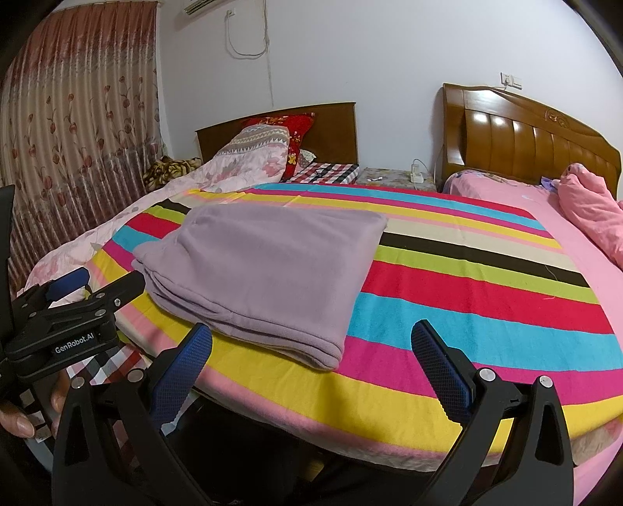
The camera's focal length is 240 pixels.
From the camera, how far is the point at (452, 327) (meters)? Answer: 0.200 m from the camera.
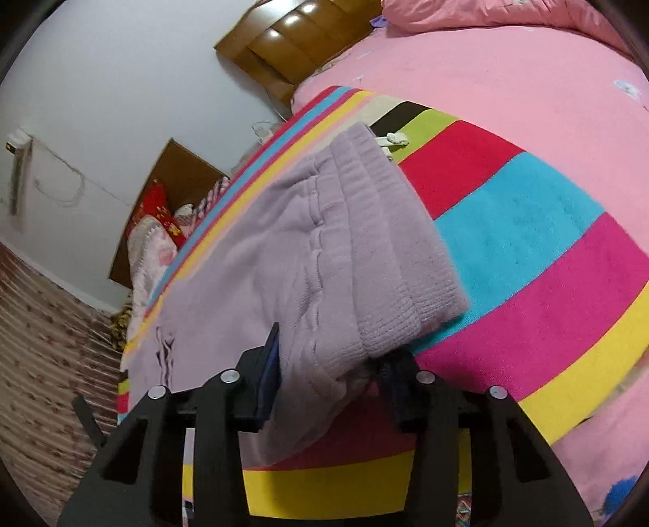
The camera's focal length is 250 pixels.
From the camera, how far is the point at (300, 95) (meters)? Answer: 0.918 m from the camera.
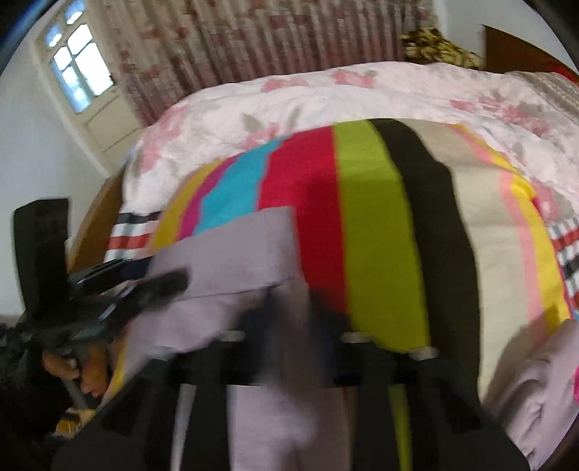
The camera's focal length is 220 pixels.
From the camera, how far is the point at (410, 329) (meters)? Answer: 0.109 m from the camera.
